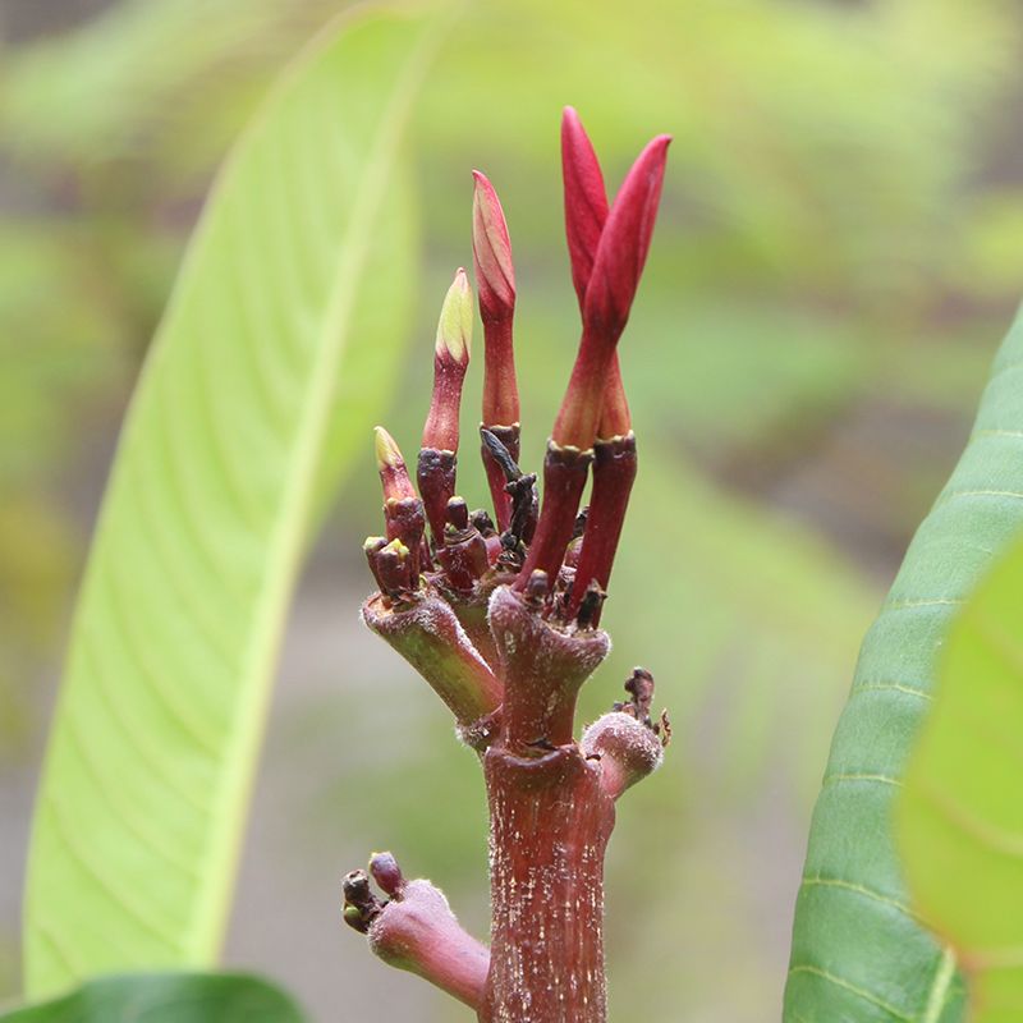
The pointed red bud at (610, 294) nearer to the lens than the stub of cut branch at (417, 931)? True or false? True
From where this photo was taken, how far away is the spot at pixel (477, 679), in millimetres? It's about 176 millimetres away.
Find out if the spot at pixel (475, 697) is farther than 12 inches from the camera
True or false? False
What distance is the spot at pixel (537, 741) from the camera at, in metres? The camera is 0.170 metres from the spot at pixel (537, 741).
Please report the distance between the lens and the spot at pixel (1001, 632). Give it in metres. About 0.142 metres.
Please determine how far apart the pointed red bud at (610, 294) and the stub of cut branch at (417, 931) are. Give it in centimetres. My estimate is 5.8 centimetres.
